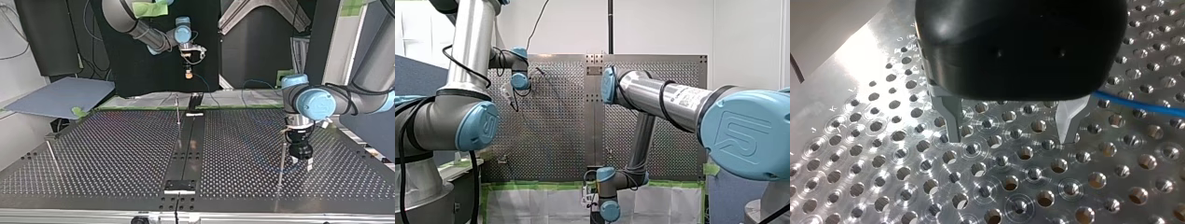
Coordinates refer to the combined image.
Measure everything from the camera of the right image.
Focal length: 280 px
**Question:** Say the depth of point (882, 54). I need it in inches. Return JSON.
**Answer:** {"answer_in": 9}

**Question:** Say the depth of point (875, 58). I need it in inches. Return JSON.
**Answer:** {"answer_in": 9}

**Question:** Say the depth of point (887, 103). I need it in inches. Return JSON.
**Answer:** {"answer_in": 8}

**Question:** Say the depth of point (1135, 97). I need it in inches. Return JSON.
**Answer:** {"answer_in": 7}

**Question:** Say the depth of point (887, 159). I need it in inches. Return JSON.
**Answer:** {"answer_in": 7}

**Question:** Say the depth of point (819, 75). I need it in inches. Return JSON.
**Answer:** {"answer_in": 9}

